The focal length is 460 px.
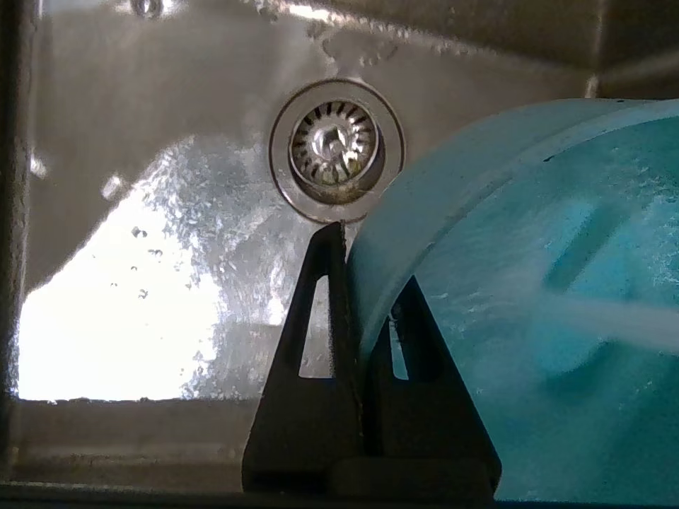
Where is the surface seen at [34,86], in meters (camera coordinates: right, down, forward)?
(-0.215, -0.118, 0.308)

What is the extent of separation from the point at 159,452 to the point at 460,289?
31.2 centimetres

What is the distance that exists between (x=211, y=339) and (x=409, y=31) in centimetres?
30.4

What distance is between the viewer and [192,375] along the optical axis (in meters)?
0.369

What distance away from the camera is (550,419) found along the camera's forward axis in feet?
0.553

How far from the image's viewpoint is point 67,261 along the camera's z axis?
1.079 feet

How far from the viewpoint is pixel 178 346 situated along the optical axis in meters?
0.363

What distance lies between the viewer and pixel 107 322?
0.343m

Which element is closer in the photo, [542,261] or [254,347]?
[542,261]

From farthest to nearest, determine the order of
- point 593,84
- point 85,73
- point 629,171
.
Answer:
point 593,84 > point 85,73 > point 629,171

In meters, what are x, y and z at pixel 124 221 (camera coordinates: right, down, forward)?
(-0.164, -0.025, 0.339)

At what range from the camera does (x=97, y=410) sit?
0.344 m

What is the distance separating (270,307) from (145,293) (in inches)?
3.99

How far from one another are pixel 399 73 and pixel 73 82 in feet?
0.833

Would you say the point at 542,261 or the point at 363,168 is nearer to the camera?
the point at 542,261

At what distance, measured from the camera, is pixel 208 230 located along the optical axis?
0.362 m

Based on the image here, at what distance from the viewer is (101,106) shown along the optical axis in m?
0.324

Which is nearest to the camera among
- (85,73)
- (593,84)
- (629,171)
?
(629,171)

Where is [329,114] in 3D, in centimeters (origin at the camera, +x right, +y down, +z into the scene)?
(-0.9, -11.6, 38.2)

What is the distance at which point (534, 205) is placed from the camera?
149 millimetres

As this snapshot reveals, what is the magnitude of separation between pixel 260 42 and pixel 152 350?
0.844ft

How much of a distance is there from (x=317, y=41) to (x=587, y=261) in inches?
11.36

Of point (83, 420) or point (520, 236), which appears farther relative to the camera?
point (83, 420)
